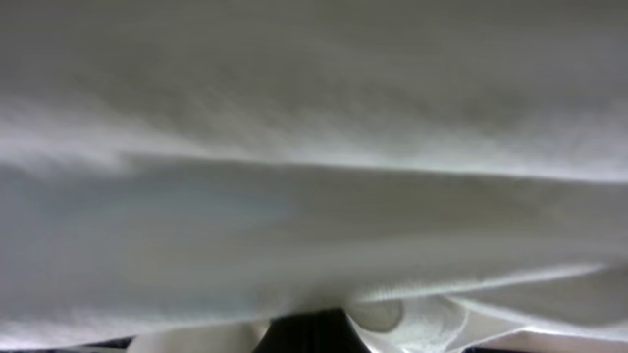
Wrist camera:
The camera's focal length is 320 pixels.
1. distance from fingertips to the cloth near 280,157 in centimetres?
4.8
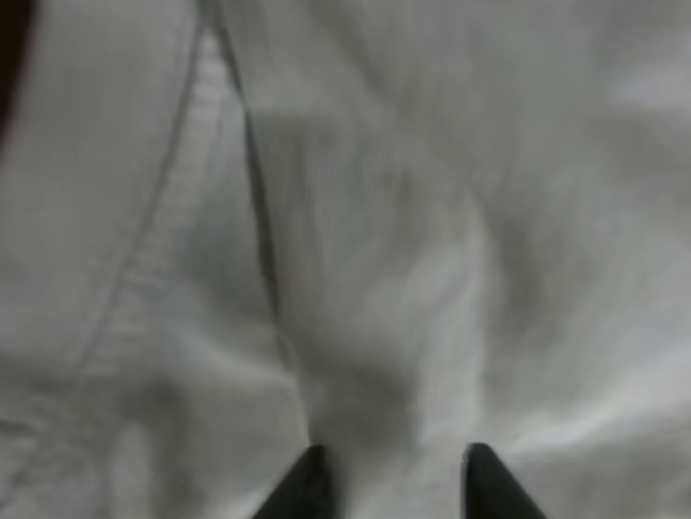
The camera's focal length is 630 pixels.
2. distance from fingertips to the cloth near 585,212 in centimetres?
5.2
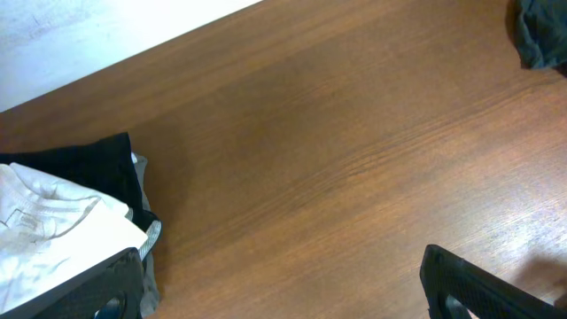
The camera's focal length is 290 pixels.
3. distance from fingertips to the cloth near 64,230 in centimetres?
39.4
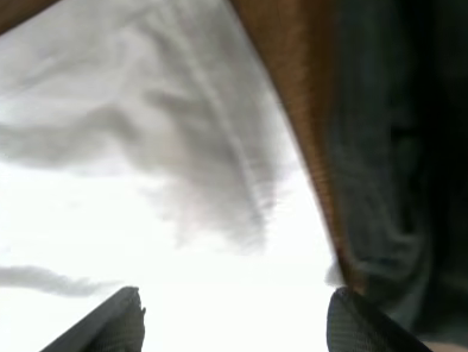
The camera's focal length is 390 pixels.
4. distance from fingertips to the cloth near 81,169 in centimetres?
10.0
